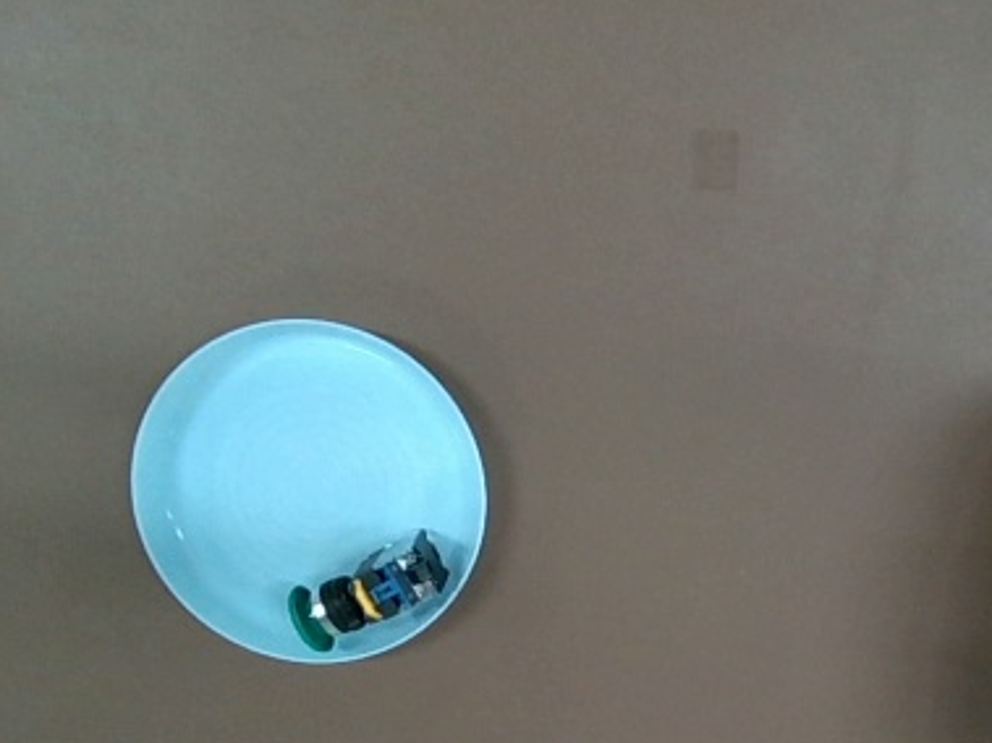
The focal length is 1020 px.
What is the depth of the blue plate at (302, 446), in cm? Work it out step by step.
Real size ≈ 18.6 cm
Edge pixels: (132, 491), (485, 491)
Apparent size = 485 - 132 = 353 px
Distance = focal length × real size / apparent size = 1020 × 18.6 / 353 = 53.7 cm
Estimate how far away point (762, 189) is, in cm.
52.2
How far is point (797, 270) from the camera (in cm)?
53.0
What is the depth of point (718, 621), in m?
0.568
